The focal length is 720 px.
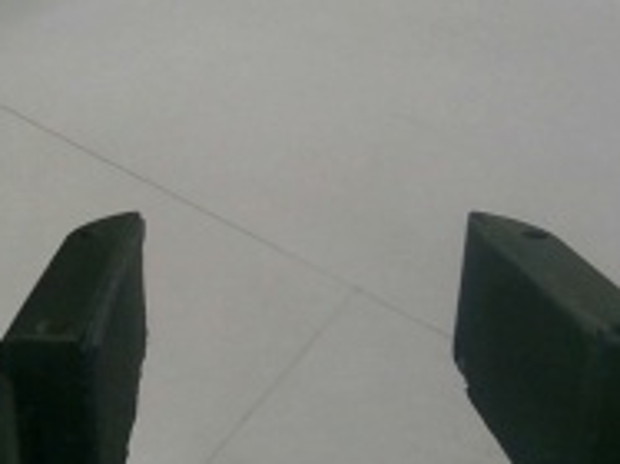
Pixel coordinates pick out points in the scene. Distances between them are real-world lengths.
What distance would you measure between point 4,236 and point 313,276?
10.6cm

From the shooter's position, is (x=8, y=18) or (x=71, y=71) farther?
(x=8, y=18)

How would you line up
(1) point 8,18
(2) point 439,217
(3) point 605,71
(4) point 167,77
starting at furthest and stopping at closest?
(1) point 8,18 → (4) point 167,77 → (3) point 605,71 → (2) point 439,217

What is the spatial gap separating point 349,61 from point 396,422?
14.8 cm

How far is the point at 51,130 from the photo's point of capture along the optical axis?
0.268m

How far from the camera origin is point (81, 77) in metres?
0.289

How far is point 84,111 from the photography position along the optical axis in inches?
10.79

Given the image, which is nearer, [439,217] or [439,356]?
[439,356]

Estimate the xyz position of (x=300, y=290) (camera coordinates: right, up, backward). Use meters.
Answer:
(-0.003, -0.017, -0.206)

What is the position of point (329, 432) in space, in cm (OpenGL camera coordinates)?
(0.4, -4.9, -17.6)

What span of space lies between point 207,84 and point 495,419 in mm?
209

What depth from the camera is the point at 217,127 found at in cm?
25.9

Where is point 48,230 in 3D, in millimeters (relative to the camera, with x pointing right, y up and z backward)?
(-88, 1, -233)

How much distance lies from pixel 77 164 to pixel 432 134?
125 millimetres

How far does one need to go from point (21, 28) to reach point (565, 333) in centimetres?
30.9

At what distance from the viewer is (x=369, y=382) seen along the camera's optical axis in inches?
7.25

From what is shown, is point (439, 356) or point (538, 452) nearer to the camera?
point (538, 452)

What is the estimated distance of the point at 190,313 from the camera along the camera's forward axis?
204mm

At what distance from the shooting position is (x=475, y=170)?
0.755 ft

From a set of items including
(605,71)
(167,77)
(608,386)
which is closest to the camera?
(608,386)

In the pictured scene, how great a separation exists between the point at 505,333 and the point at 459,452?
0.284 feet

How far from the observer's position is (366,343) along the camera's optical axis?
0.192 meters

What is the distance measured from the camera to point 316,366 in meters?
0.188
